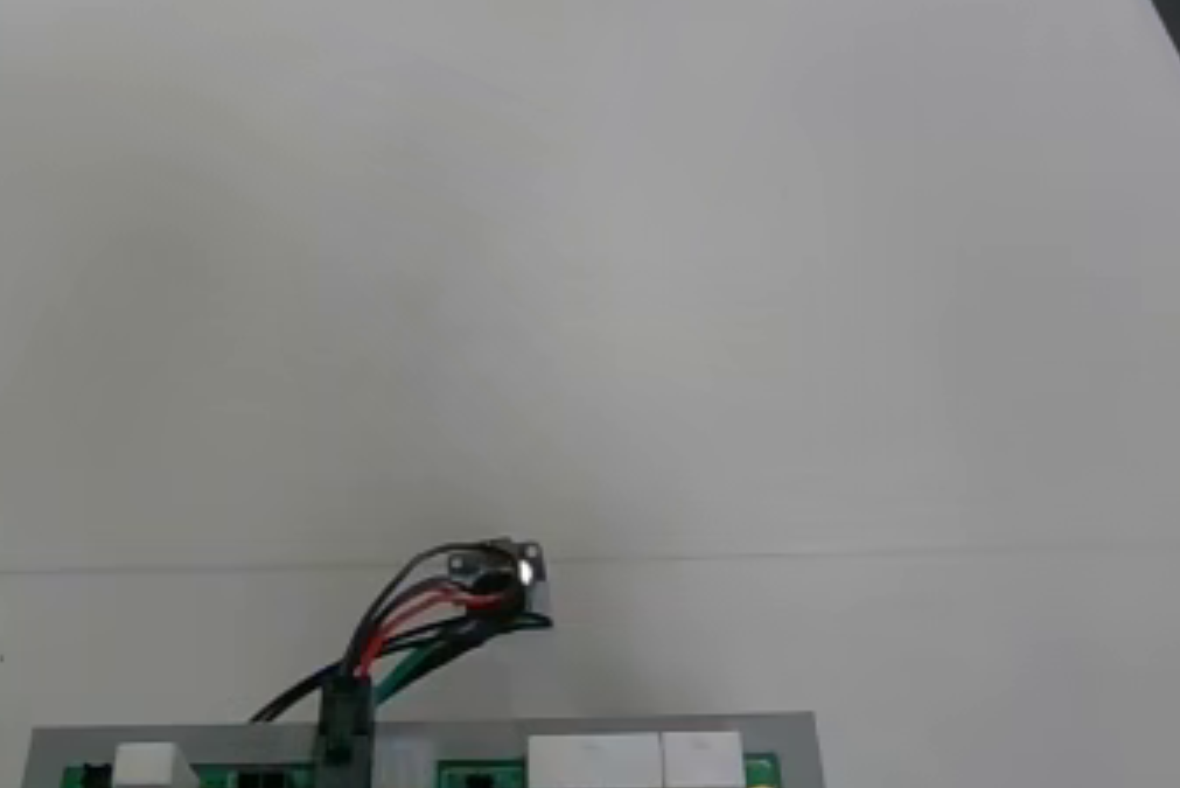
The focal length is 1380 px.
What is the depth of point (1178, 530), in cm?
52.2
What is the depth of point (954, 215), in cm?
63.9
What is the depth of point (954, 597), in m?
0.510
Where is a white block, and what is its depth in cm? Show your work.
Position in the image: (141, 779)
Edges: (113, 782), (197, 782)
Span in the image = 197 − 113 = 84 px
Physical span ≈ 2.0 cm
Depth = focal length × physical span ÷ span in the image = 1380 × 2.0 ÷ 84 = 32.9 cm
